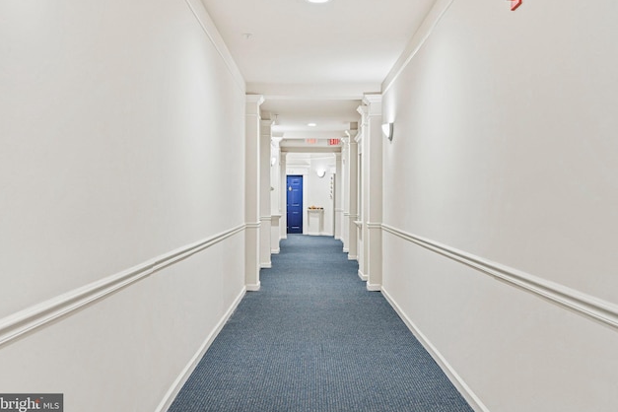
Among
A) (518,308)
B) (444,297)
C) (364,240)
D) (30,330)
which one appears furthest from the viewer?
(364,240)

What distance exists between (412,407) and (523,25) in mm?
2021

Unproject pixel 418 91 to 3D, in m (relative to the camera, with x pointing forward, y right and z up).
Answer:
(4.02, 0.91, 0.96)

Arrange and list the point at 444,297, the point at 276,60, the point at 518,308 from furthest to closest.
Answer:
the point at 276,60, the point at 444,297, the point at 518,308

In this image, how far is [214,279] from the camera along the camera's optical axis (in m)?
3.97

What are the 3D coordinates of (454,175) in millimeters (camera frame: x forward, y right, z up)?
(3026, 915, 189)

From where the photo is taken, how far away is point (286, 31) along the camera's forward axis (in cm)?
411

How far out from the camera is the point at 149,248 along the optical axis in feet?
7.51

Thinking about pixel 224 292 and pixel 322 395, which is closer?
pixel 322 395

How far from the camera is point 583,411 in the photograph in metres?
1.59

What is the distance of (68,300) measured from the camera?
4.89 ft

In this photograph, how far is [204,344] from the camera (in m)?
3.59

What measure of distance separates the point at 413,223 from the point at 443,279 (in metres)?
0.98

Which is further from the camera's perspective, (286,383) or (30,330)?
(286,383)

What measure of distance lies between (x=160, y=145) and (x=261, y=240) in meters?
5.74

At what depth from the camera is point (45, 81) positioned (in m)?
1.38

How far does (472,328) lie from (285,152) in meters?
10.5

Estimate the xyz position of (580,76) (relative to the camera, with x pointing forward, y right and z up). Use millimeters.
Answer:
(1606, 904, 432)

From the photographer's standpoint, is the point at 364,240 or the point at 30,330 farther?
the point at 364,240

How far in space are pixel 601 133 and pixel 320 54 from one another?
3637 mm

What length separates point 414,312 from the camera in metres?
4.17

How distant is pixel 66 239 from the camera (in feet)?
4.95

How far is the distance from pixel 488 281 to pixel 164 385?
1.78 m
